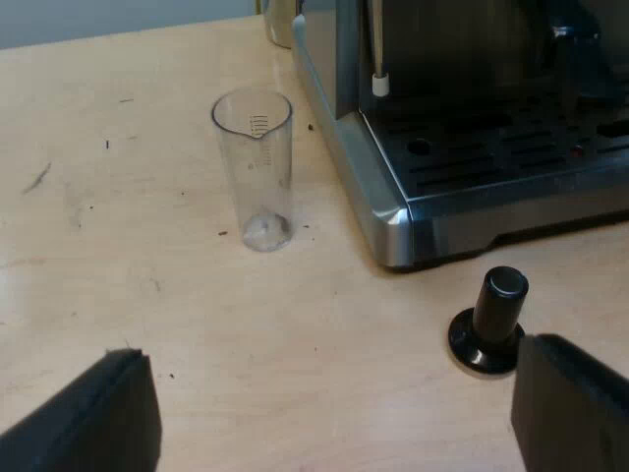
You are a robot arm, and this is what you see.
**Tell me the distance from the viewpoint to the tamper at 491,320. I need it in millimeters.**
350 mm

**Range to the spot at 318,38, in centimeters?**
49.4 cm

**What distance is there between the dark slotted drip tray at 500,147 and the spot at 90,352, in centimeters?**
31.9 cm

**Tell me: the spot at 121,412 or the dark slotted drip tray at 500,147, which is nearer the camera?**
The spot at 121,412

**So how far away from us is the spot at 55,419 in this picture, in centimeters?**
8.7 cm

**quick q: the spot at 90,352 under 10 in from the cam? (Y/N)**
N

